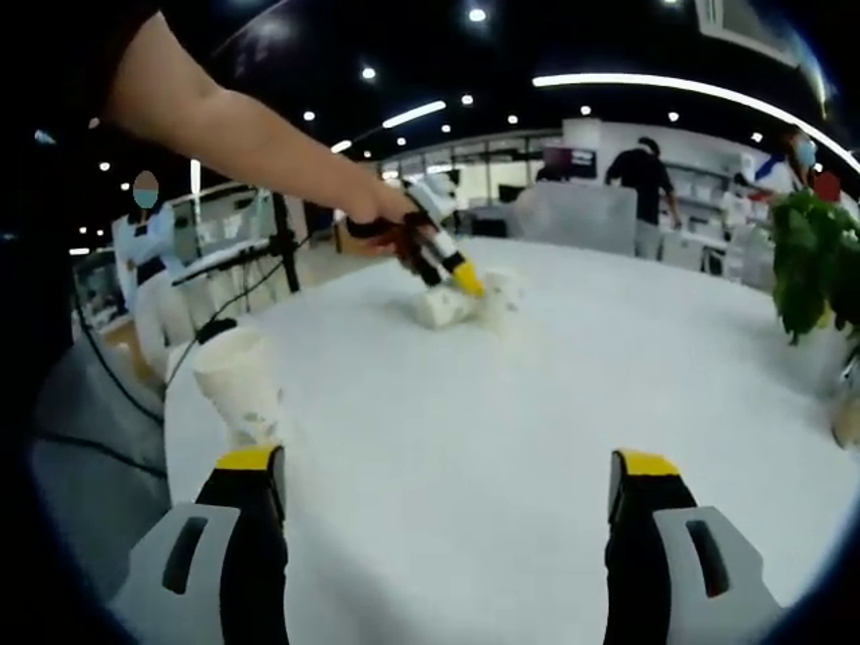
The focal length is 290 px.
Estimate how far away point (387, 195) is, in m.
0.340
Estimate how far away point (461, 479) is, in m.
0.185
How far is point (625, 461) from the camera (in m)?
0.081
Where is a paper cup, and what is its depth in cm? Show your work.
Position in the image: (444, 305)
Endpoints: (417, 319), (466, 295)
Size in pixels = √((466 - 417)² + (319 - 295)²) = 55 px
Actual size ≈ 8.1 cm
Distance from the camera = focal length × actual size / size in pixels = 290 × 8.1 / 55 = 42.7 cm
